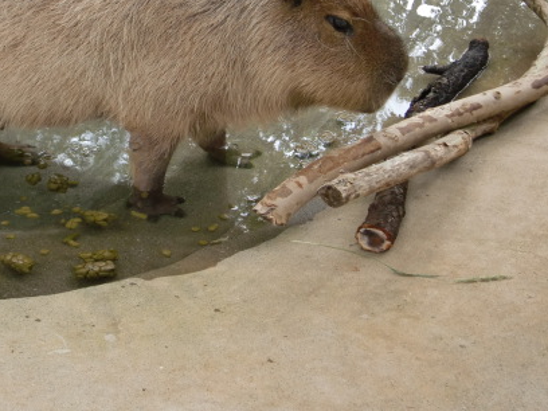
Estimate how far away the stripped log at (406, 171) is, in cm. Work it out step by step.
Endpoints: (322, 198), (474, 139)
Real size ~ 30.8 cm
Size in pixels = sqrt((474 - 322)**2 + (198 - 139)**2) = 163 px
Focal length ~ 1640 px
Depth = focal length * real size / size in pixels = 1640 * 30.8 / 163 = 309.9 cm
